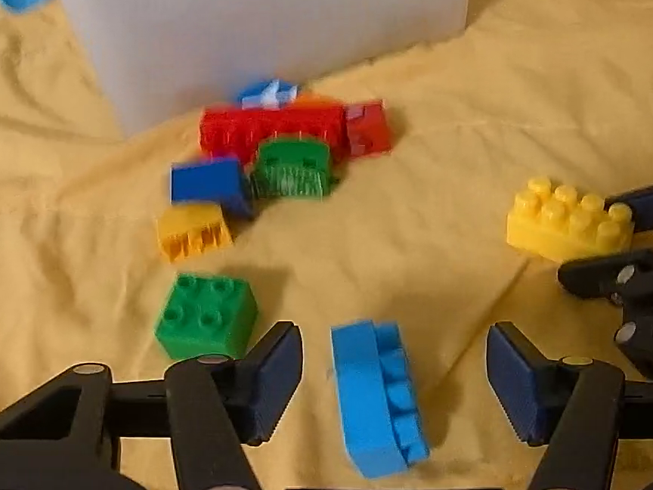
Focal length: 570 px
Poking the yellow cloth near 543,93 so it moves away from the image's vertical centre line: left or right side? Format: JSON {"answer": "left"}
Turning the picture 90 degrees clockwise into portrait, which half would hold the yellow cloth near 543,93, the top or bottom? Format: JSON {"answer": "bottom"}
